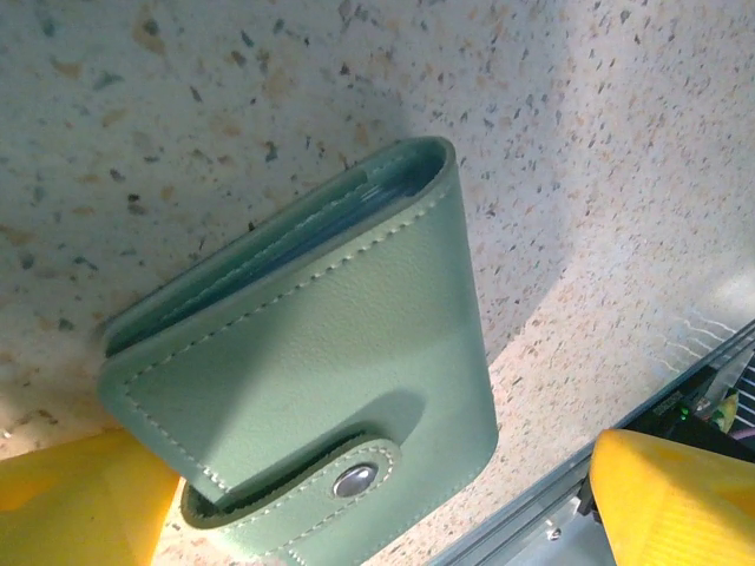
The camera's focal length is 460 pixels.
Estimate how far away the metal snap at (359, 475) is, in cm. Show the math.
Actual size ≈ 1.0 cm
Opposite edges: (338, 497), (372, 464)
Size in the image = √((372 - 338)² + (497 - 464)²) = 47 px
Depth = focal length · actual size / size in the image = 460 · 1.0 / 47 = 9.8 cm
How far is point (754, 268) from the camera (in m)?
0.369
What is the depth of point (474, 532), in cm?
24.1
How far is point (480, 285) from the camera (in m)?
0.142
